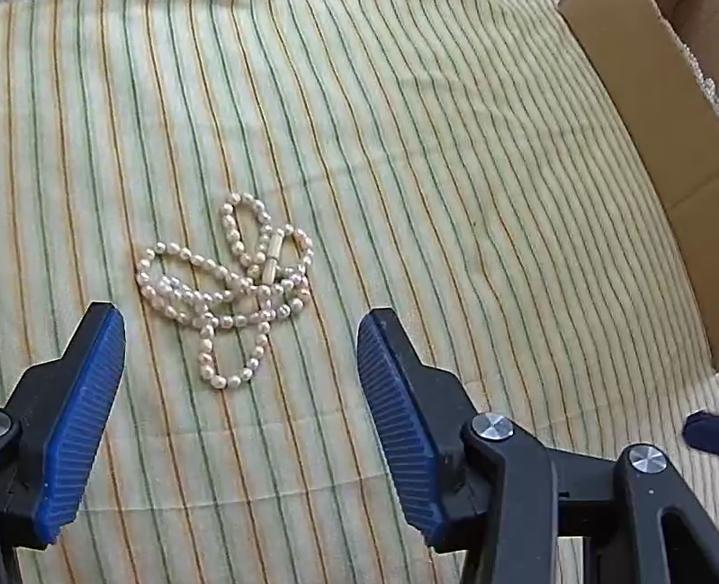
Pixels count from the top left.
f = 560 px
Q: please estimate depth for the surface at [30, 390]
Measure in centimetres.
A: 7.9 cm
Q: How much distance separates the camera from the surface at [560, 205] (centimetres)?
A: 24.7 cm
Q: what depth is the surface at [297, 424] at
Measure in centimetres.
A: 16.9 cm
Q: Give me the range from the camera to the surface at [251, 50]. Measure in centimetres.
A: 20.3 cm
Q: For this image, is the surface at [122, 202] less than 40 cm away from the camera?
A: yes
